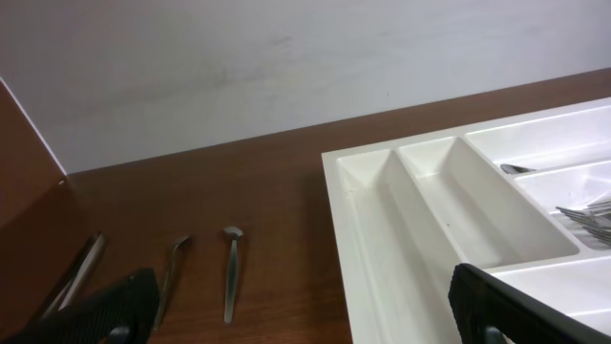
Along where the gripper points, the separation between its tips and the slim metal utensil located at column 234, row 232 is 24.5 cm.
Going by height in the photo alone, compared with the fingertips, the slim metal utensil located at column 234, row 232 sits higher.
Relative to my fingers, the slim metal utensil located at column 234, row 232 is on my left.
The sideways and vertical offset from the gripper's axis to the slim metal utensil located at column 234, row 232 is 9.0 cm to the left and 16.6 cm down.
